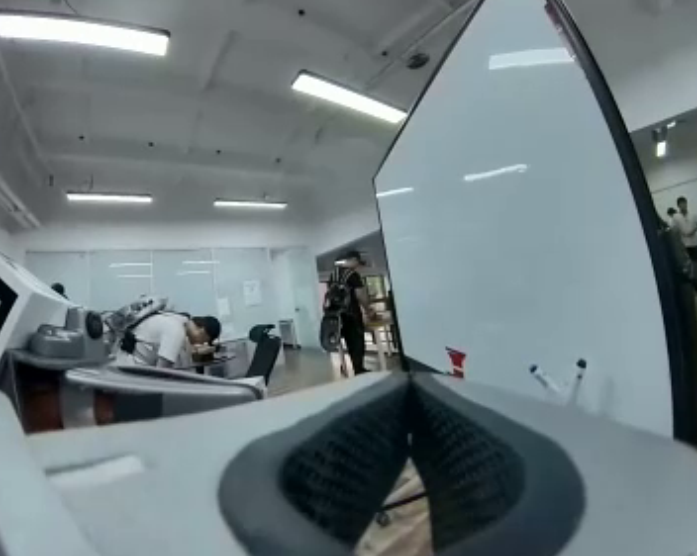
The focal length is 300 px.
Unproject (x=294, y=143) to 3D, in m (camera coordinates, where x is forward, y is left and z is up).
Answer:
(4.526, 0.935, 2.119)

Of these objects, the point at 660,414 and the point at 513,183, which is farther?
the point at 513,183

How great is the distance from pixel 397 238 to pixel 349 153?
161.07 inches

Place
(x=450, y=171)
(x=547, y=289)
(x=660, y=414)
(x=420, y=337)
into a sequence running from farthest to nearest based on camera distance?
(x=420, y=337)
(x=450, y=171)
(x=547, y=289)
(x=660, y=414)

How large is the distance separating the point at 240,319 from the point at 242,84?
3.656 m

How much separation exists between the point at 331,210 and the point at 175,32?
366.9 centimetres

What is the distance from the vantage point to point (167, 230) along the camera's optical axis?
16.069ft

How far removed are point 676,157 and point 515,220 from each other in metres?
4.110

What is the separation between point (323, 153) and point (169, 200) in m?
2.845

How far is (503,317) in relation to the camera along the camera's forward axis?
61.4 centimetres

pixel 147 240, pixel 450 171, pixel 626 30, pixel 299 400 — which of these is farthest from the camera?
pixel 147 240

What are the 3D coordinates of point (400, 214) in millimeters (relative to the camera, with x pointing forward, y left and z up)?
(1164, -207, 253)

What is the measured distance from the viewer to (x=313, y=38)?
249.1 centimetres

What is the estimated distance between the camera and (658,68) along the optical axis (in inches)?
61.45

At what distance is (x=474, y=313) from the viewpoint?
744mm

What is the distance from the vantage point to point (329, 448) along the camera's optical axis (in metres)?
0.076

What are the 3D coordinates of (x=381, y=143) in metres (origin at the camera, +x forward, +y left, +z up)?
(4.496, -0.480, 2.173)

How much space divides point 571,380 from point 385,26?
3.317 meters

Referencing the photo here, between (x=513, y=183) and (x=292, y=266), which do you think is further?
(x=292, y=266)

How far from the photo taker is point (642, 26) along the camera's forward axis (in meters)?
1.464

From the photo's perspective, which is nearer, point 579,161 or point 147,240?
point 579,161

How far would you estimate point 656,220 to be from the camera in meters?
0.244

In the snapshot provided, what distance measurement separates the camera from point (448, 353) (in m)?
0.938
